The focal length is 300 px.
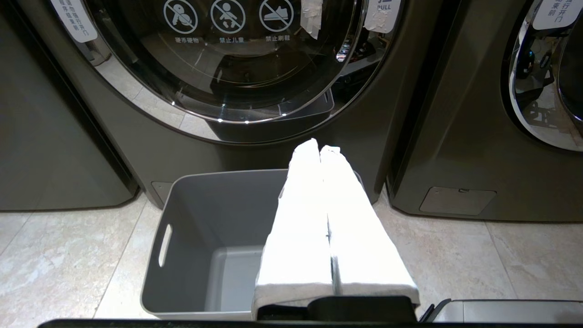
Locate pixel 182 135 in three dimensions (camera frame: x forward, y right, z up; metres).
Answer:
(0.638, -0.236, 0.064)

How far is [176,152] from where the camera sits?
26.87 inches

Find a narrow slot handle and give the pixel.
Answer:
(164,244)

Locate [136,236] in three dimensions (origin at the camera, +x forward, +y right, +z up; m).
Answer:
(0.847, -0.446, -0.204)

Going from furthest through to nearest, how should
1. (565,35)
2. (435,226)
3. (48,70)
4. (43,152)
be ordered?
1. (435,226)
2. (43,152)
3. (48,70)
4. (565,35)

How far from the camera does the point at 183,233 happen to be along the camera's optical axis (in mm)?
584

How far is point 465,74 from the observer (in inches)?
20.68

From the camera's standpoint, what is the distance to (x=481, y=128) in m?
0.597

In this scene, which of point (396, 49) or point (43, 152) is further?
point (43, 152)

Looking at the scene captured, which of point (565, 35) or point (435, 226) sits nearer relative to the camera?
point (565, 35)

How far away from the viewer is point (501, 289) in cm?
72.7

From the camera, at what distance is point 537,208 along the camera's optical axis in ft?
2.557

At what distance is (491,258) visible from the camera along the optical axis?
78.2 centimetres

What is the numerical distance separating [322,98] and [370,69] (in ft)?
0.328

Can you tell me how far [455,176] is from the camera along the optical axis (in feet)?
2.337

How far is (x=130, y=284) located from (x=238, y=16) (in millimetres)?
694

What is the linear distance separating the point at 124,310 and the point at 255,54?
668mm

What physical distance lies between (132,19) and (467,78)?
1.895 ft
